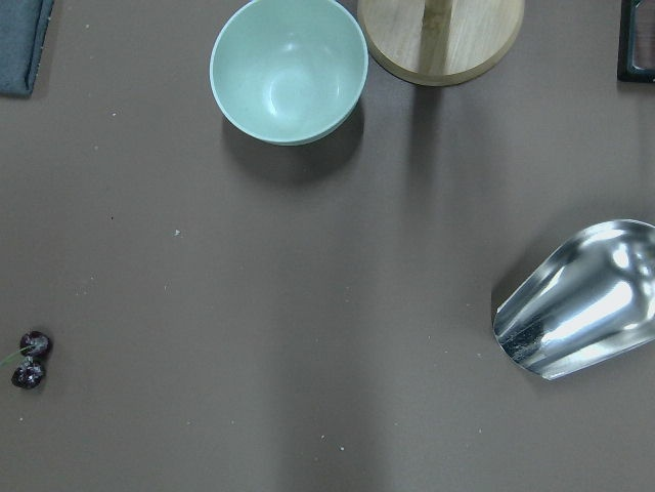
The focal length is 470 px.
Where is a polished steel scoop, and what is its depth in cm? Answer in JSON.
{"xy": [583, 310], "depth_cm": 37.5}
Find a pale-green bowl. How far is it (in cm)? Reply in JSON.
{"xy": [290, 58], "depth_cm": 43.9}
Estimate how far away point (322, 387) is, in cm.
41.6
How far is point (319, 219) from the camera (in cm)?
43.2
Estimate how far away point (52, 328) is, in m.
0.45
